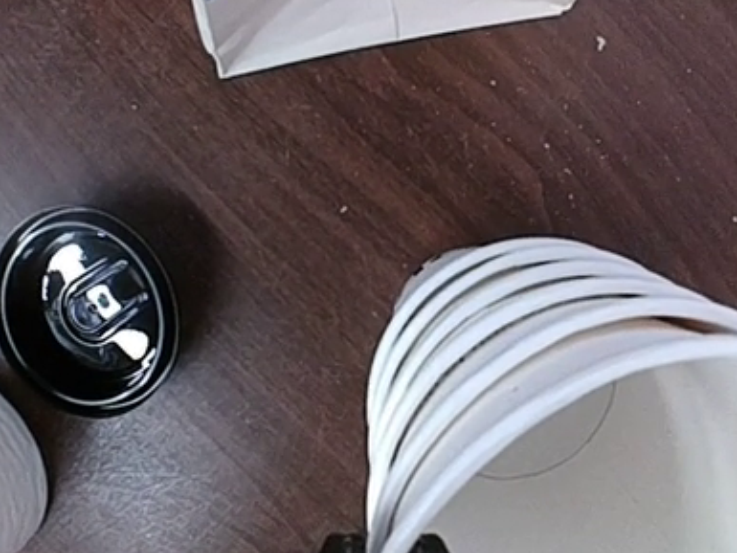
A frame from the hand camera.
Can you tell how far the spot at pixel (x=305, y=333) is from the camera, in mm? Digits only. 275
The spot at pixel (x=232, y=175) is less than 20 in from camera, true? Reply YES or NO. YES.
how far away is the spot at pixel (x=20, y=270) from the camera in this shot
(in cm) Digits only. 24.9
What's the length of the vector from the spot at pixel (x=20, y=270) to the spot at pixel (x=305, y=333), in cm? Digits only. 12.6
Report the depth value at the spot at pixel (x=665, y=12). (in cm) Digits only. 26.2
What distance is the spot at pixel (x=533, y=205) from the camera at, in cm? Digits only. 27.1
